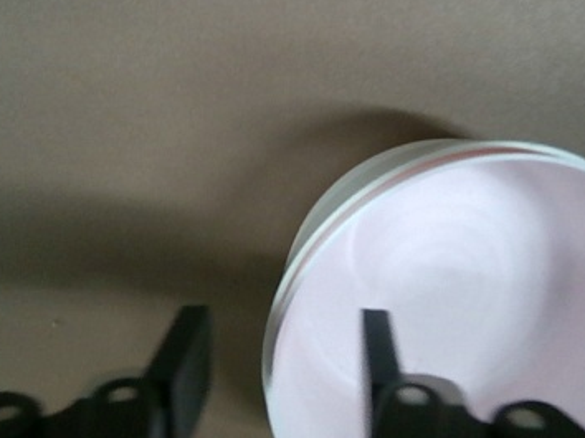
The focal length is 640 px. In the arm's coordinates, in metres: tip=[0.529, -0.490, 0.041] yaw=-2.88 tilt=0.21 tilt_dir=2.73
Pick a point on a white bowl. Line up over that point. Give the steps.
White bowl: at (529, 278)
Spot straight below the gripper: (283, 369)
Offset right in the picture ~ 0.084 m
Offset up in the picture ~ 0.001 m
Picture right, in the arm's axes = (cos(yaw), sin(yaw)) = (cos(-2.88), sin(-2.88)) = (-0.966, -0.259)
Picture up, in the arm's axes = (-sin(yaw), cos(yaw)) = (0.259, -0.966)
Move = offset right * picture right + offset up * picture up = 0.084 * (-0.966, -0.259) + 0.001 * (0.259, -0.966) = (-0.081, -0.023) m
Goal = tip + move = (0.529, -0.490) + (-0.081, -0.023) = (0.448, -0.513) m
Distance to move = sqrt((-0.081)**2 + (-0.023)**2) = 0.084 m
Lined up to begin with (within 0.02 m)? 0.084 >= 0.02, so no
